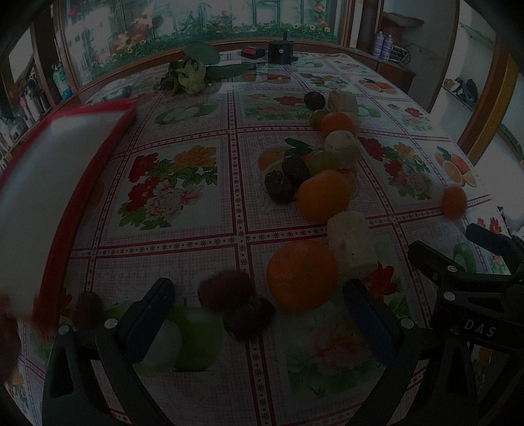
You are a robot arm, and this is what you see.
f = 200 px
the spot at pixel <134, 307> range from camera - 74 millimetres
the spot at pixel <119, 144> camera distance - 195 millimetres
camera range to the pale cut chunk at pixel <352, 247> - 98 millimetres
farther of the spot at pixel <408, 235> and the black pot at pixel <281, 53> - the black pot at pixel <281, 53>
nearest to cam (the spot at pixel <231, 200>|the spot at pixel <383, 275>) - the spot at pixel <383, 275>
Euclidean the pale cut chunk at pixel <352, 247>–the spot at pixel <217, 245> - 81 millimetres
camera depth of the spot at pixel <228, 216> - 138 millimetres
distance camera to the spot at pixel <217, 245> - 126 millimetres
